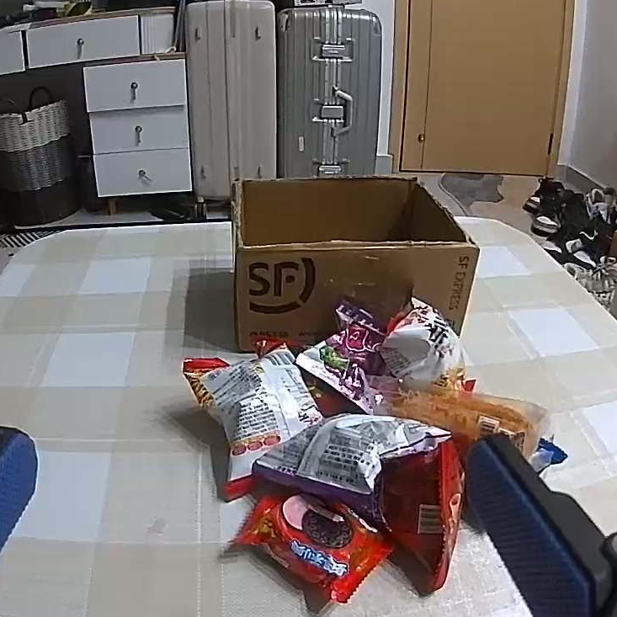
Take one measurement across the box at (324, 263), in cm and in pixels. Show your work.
True size ≈ 21.0 cm
Endpoints: (234, 265), (476, 260)
Size in the image = √((476 − 234)² + (265 − 260)²) = 242 px
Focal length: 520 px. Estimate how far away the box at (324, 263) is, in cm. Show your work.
Distance from the camera = focal length × true size / size in the image = 520 × 21.0 / 242 = 45.1 cm
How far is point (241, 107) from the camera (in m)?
1.74
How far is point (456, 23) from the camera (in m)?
2.13
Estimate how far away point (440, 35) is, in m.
2.16
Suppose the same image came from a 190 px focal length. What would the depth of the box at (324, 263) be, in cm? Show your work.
Distance from the camera = focal length × true size / size in the image = 190 × 21.0 / 242 = 16.5 cm
